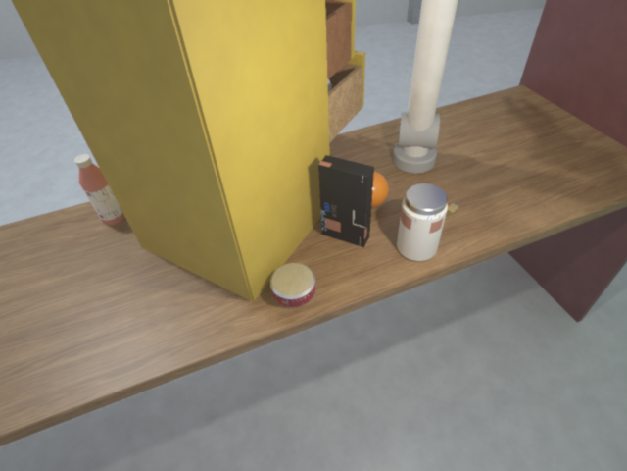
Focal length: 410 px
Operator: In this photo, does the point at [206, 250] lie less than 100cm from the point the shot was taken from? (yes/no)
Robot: yes
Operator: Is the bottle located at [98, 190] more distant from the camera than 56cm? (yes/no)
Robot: yes
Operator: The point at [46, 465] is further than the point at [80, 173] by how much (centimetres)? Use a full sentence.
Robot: Measured from the camera, the point at [46, 465] sits behind the point at [80, 173] by 31.2cm.
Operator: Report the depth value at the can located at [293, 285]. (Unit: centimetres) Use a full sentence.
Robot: Seen from the camera, the can located at [293, 285] lies at a depth of 76.2cm.
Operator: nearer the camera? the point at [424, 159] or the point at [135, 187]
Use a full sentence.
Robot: Between the point at [424, 159] and the point at [135, 187], the one closer to the camera is the point at [135, 187].
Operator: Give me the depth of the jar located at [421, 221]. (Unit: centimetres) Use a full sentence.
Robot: The jar located at [421, 221] lies at roughly 74.6cm from the camera.
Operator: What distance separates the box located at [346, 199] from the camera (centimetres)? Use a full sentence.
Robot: The range from the camera to the box located at [346, 199] is 78.9cm.
